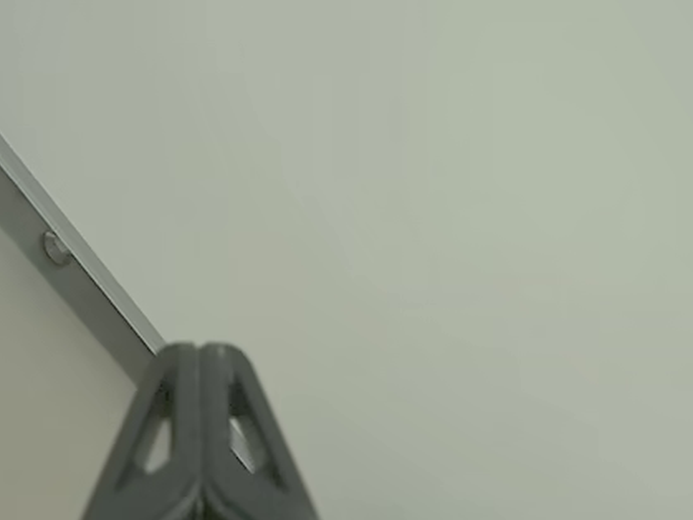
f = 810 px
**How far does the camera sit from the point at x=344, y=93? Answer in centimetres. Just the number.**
58.9

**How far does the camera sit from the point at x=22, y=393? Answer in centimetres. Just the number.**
64.8

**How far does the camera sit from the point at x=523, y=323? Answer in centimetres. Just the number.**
68.8

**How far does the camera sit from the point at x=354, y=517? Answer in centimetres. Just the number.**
84.5

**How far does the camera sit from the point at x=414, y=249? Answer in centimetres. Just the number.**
65.7

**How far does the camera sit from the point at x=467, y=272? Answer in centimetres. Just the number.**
66.4

